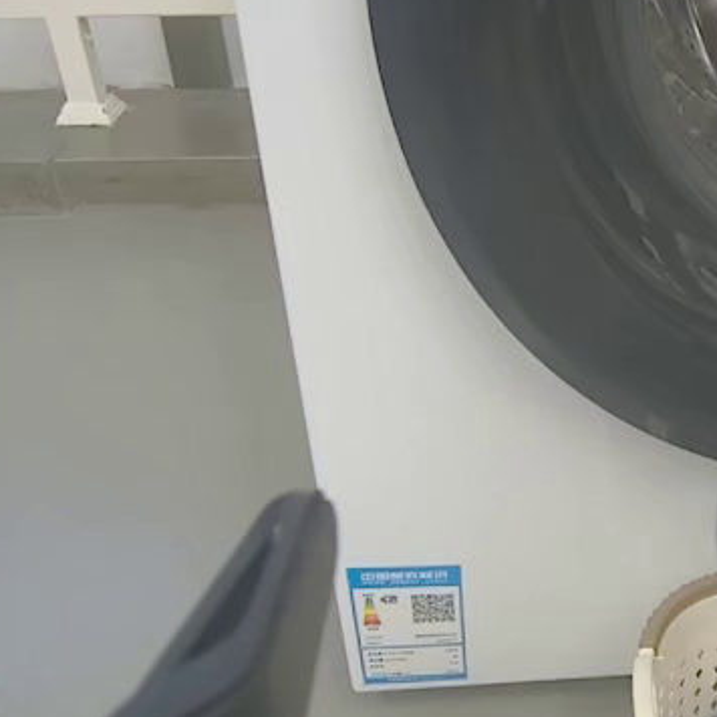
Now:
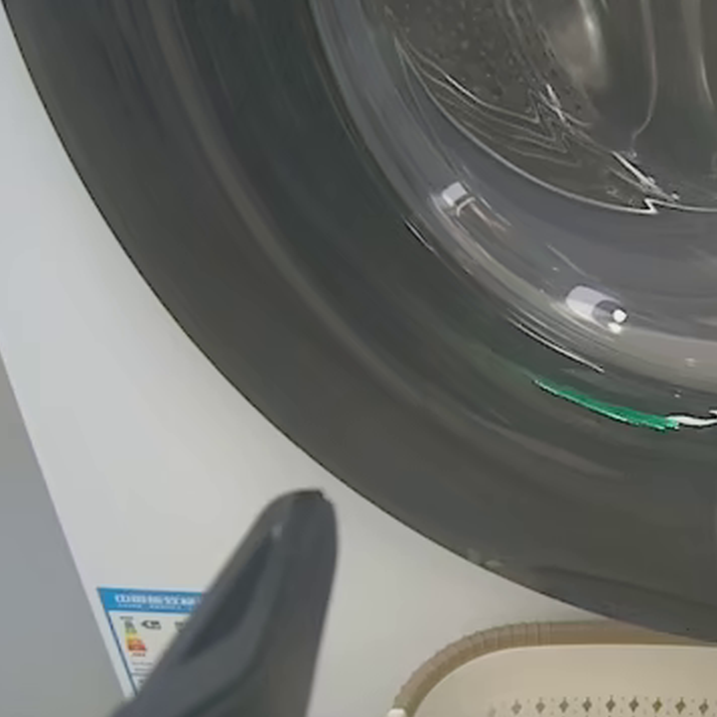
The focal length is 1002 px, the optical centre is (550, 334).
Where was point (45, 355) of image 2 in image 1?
[328, 351]
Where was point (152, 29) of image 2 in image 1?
[496, 55]
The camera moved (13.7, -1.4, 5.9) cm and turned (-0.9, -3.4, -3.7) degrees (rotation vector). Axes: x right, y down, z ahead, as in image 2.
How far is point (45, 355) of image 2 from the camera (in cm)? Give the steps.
Match in image 1: (328, 351)
Lens distortion: small
Corrected for the turn = (328, 351) rotated by (0.9, 3.4, 3.7) degrees = (389, 323)
Shift in x = 389 - 45 = 344 px
Pixels from centre = 389 - 550 = -161 px
Depth = (focal length * move right - pixels from centre * move ahead) / shift = (1002 * 13.7 - (-161) * 5.9) / 344 = (13727.4 - (-949.9)) / 344 = 14677.3 / 344 = 42.7 cm
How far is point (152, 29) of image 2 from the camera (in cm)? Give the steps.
Match in image 1: (496, 55)
Lens distortion: small
Corrected for the turn = (496, 55) rotated by (0.9, 3.4, 3.7) degrees = (574, 37)
Shift in x = 574 - 152 = 422 px
Pixels from centre = 574 - 550 = 24 px
Depth = (focal length * move right - pixels from centre * move ahead) / shift = (1002 * 13.7 - 24 * 5.9) / 422 = (13727.4 - 141.6) / 422 = 13585.8 / 422 = 32.2 cm
